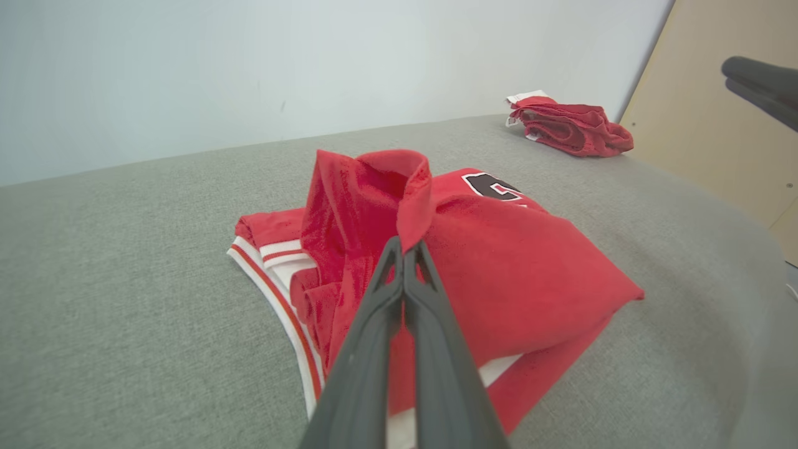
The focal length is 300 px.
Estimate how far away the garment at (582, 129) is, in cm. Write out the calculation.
Real size ≈ 17.9 cm
Edge pixels: (513, 110), (633, 143)
Size in the image = √((633 - 513)² + (143 - 110)²) = 124 px
Distance = focal length · real size / size in the image = 300 · 17.9 / 124 = 43.3 cm
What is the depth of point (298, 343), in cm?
15.8
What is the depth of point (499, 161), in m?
0.373
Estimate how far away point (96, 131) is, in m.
0.411
